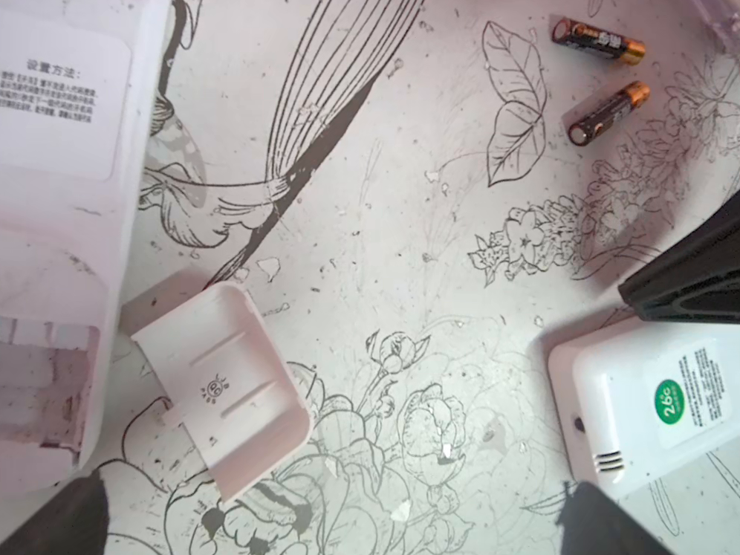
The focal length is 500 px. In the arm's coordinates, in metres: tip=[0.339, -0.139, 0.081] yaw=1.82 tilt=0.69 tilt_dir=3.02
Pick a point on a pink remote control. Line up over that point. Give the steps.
Pink remote control: at (8, 192)
Spot straight below the gripper: (261, 434)
Offset right in the picture ≈ -0.073 m
Offset up in the picture ≈ 0.066 m
Picture right, in the arm's axes = (cos(yaw), sin(yaw)) = (cos(1.82), sin(1.82)) = (-0.247, 0.969)
Picture up, in the arm's axes = (-sin(yaw), cos(yaw)) = (-0.969, -0.247)
Move = offset right * picture right + offset up * picture up = -0.073 * (-0.247, 0.969) + 0.066 * (-0.969, -0.247) = (-0.046, -0.087) m
Target = tip + move = (0.339, -0.139) + (-0.046, -0.087) = (0.293, -0.226) m
Distance to move = sqrt((-0.046)^2 + (-0.087)^2) = 0.098 m
Lined up before moving (within 0.02 m)? 0.098 >= 0.02, so no
